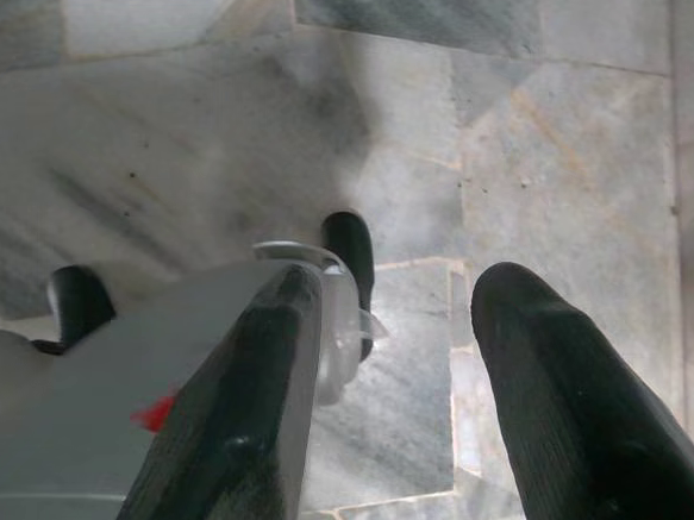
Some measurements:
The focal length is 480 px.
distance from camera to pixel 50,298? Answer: 630 mm
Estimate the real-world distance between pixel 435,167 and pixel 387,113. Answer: 93 mm
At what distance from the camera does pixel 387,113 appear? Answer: 626 mm
